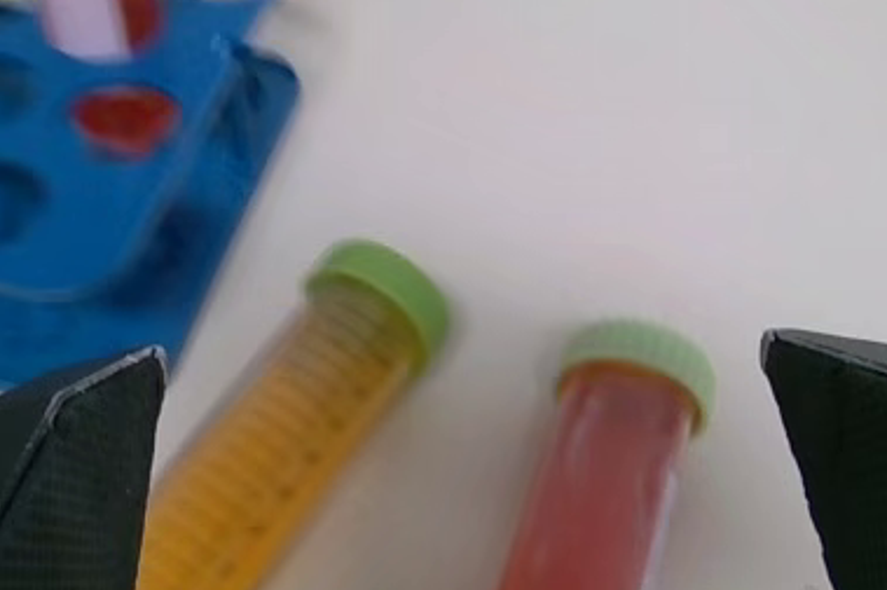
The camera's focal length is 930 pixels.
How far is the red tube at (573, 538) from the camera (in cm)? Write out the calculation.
Actual size ≈ 2.6 cm
Edges: (518, 522), (653, 562)
Size in pixels = sqrt((653 - 518)^2 + (562 - 522)^2) = 141 px
Depth = focal length * actual size / size in pixels = 930 * 2.6 / 141 = 17.1 cm
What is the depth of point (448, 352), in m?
0.223
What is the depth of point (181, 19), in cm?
22.7
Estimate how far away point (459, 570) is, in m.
0.190
